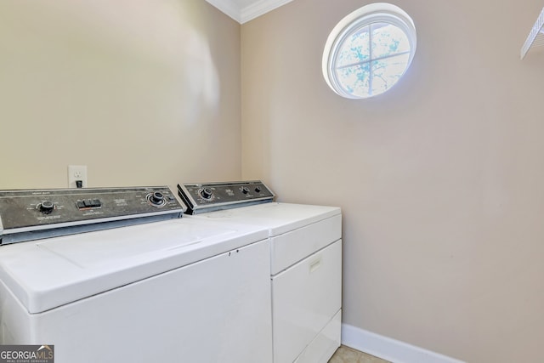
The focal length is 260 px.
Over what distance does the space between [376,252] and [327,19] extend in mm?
1526

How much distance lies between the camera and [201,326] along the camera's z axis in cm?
75

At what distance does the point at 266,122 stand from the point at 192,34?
0.78 metres

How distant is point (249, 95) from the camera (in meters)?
2.14

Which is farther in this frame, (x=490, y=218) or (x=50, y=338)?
(x=490, y=218)

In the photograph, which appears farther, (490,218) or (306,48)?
(306,48)

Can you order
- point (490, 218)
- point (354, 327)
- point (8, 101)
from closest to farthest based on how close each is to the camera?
point (8, 101), point (490, 218), point (354, 327)

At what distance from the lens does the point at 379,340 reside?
5.13ft

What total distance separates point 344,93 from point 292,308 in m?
1.42

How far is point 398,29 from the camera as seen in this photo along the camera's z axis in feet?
5.39

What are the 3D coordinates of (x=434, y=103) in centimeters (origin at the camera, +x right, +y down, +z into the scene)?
(85, -41, 138)

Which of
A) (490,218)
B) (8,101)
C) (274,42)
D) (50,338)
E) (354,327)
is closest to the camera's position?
(50,338)

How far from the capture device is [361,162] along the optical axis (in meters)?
1.61

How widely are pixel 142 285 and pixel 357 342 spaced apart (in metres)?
1.52

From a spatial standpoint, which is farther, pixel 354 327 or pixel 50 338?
pixel 354 327

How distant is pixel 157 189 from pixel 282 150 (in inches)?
36.9

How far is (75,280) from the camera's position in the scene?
52cm

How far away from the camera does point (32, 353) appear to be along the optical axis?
488mm

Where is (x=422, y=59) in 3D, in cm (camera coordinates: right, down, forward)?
(80, -65, 140)

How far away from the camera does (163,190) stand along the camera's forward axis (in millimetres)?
1354

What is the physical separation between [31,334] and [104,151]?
1062 millimetres

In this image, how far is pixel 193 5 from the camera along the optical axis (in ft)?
5.85

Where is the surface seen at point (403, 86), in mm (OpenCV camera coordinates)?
(728, -528, 1460)
